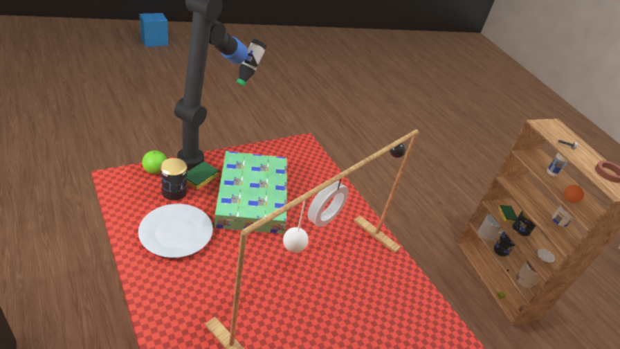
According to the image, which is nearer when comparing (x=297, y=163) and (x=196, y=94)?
(x=196, y=94)

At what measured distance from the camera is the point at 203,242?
124.5 centimetres

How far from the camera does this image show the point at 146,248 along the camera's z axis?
119.7 centimetres

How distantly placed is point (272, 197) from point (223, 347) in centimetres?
46.7

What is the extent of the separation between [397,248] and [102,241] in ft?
4.795

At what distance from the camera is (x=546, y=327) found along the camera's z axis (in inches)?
86.38

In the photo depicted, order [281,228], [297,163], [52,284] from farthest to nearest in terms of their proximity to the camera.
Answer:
[52,284]
[297,163]
[281,228]

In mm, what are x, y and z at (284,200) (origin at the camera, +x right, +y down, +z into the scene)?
(-75, 77, 1364)

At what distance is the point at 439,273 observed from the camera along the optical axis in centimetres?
233.8

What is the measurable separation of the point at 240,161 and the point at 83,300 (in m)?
1.011

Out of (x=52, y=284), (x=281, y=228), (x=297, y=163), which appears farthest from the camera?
(x=52, y=284)

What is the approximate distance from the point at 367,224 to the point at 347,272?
0.640ft

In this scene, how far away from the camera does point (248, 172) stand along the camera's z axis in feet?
4.691

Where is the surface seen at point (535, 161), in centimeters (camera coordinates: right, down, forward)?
(101.6, -5.8, 206.3)

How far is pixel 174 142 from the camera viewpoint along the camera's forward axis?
2774 millimetres

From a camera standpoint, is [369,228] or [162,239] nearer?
[162,239]

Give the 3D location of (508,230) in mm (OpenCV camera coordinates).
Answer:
(938, 267, 2169)

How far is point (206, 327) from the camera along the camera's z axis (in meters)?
1.072

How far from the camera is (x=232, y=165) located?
4.739 ft

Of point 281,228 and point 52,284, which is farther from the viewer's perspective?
point 52,284

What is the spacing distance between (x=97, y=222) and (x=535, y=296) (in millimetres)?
2053

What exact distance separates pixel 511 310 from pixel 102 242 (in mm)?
1976

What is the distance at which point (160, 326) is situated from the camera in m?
1.058
